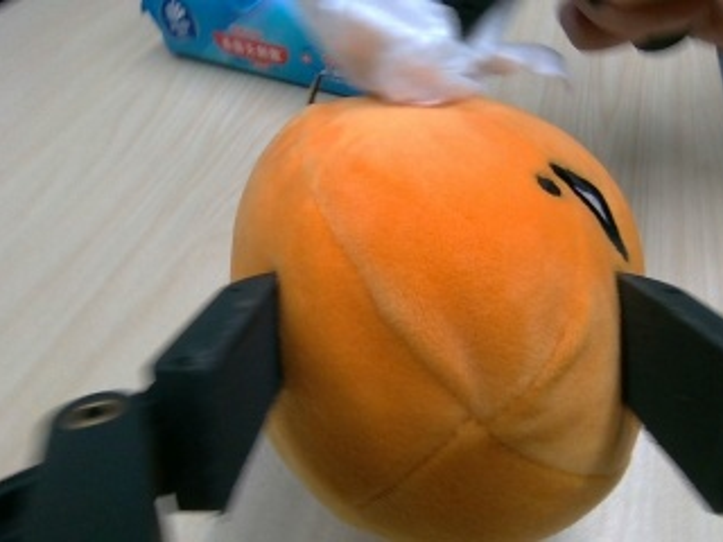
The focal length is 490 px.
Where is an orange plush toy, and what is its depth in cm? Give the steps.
Location: (437, 224)
Endpoints: (281, 319), (617, 319)
Span in the image = 617 − 281 = 336 px
Real span ≈ 6.0 cm
Depth = focal length × real span / span in the image = 490 × 6.0 / 336 = 8.8 cm
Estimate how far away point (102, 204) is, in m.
0.266
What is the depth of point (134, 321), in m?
0.216
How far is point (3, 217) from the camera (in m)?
0.265
